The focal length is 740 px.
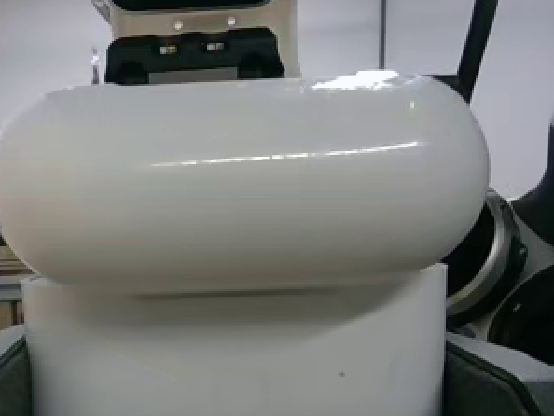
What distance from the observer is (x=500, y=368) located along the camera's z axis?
8.2 cm

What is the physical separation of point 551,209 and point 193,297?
27.5 centimetres

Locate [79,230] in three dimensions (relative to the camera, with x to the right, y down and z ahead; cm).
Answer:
(-2.0, 0.2, 7.4)

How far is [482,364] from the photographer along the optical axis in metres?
0.086

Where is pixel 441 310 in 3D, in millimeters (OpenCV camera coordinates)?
(19, 13, 91)

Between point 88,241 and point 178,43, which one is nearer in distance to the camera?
point 88,241

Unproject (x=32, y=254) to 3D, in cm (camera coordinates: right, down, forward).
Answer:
(-2.6, 0.5, 7.6)

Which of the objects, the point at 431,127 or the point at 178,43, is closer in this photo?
the point at 431,127

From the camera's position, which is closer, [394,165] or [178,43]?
[394,165]

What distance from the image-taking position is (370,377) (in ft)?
0.275

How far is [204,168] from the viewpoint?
0.243 ft

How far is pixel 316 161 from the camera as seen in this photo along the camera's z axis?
0.075m

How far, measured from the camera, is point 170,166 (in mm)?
74

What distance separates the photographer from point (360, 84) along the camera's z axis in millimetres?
82

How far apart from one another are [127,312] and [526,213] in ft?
0.932

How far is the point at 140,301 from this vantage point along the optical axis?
3.26 inches

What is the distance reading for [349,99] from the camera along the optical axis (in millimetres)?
80

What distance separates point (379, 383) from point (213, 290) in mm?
22

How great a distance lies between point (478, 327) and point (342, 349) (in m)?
0.251

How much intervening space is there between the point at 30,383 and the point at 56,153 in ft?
0.100
